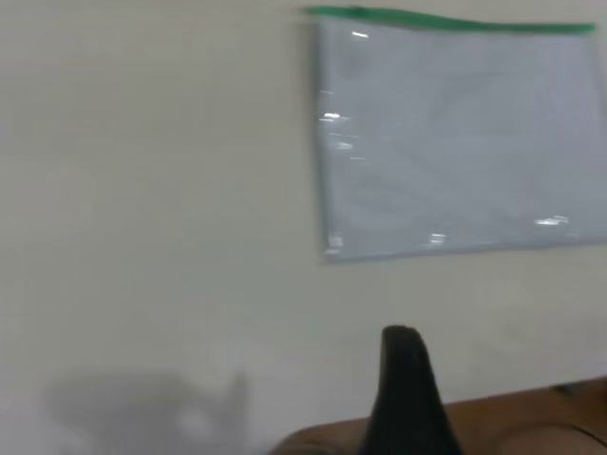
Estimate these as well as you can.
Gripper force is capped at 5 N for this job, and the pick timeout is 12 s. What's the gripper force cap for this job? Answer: The gripper force is capped at 5 N.
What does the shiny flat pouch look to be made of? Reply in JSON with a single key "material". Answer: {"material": "plastic"}
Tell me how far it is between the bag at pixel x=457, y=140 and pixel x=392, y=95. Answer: It's about 7.5 cm.
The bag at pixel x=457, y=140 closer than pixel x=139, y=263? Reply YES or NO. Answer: NO
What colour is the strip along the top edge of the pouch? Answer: Green.
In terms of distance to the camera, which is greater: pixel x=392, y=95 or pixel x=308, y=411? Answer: pixel x=392, y=95
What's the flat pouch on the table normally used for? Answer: It's normally used for holding and storing small items.
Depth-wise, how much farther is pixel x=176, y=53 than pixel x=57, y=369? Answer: It's 8.6 cm farther away.
